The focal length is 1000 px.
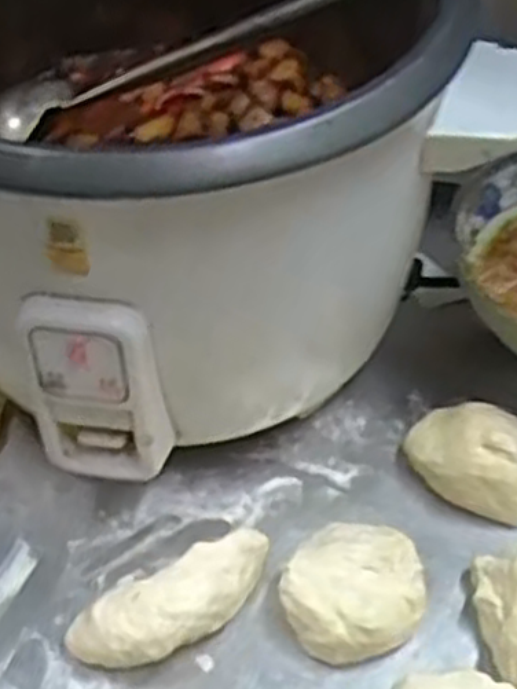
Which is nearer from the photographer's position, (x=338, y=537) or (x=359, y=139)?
(x=359, y=139)

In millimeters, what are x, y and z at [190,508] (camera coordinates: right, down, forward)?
(-41, 98, 592)

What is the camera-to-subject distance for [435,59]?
0.486 meters

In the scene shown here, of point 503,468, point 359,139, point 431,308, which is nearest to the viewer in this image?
point 359,139

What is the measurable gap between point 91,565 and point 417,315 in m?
0.296

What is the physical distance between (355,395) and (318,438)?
4.4 cm

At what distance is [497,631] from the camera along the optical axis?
510 mm

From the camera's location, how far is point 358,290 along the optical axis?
0.579 metres

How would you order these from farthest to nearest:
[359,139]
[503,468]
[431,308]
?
[431,308], [503,468], [359,139]

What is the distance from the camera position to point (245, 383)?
0.579 metres

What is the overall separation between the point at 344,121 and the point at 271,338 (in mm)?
165

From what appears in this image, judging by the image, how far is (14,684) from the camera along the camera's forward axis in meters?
0.511

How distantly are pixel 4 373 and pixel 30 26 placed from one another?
25.7 centimetres

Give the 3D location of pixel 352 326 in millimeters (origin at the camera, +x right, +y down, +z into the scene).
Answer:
(56, -10, 608)

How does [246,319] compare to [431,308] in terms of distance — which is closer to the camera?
[246,319]

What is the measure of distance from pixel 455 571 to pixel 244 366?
167 millimetres

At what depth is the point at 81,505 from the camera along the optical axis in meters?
0.593

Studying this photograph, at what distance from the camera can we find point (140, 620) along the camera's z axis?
50.0 centimetres

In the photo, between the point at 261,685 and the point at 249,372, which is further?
the point at 249,372

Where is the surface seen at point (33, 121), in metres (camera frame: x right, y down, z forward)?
(-0.132, -0.130, 0.590)

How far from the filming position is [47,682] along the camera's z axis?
0.511 m

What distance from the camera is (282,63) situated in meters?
0.656

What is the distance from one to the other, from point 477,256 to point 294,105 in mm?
154
